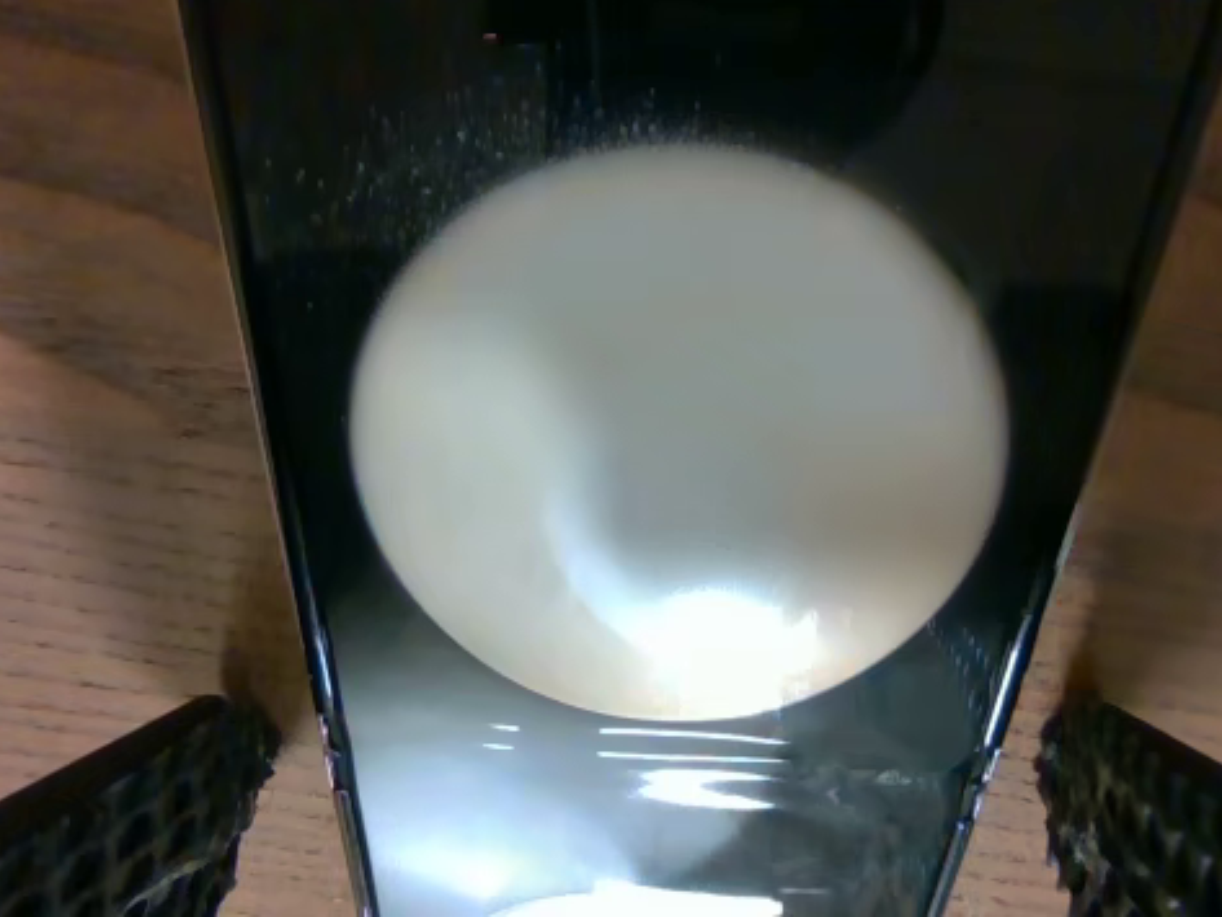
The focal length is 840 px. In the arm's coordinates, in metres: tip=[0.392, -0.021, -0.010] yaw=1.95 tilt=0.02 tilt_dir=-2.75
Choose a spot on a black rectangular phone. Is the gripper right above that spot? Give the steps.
Black rectangular phone: at (1001, 104)
Going straight down, the gripper lands at: (646, 750)
Error right in the picture ≈ 0.027 m
Error up in the picture ≈ 0.069 m
Picture right, in the arm's axes = (cos(yaw), sin(yaw)) = (cos(1.95), sin(1.95)) = (-0.370, 0.929)
Picture up, in the arm's axes = (-sin(yaw), cos(yaw)) = (-0.929, -0.370)
Move = error right × picture right + error up × picture up = 0.027 × (-0.370, 0.929) + 0.069 × (-0.929, -0.370) = (-0.074, 0.000) m
Goal = tip + move = (0.392, -0.021) + (-0.074, 0.000) = (0.318, -0.021) m
Length of the move = √((-0.074)² + 0.000²) = 0.074 m
Lined up (within 0.02 m)? 0.074 ≥ 0.02, so no
